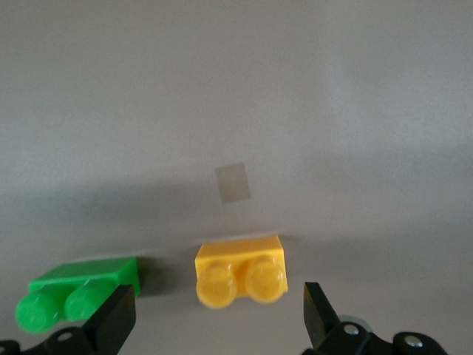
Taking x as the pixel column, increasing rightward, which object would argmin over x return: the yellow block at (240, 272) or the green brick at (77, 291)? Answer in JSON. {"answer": "the green brick"}
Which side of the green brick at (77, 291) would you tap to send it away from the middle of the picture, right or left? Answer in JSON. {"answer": "right"}
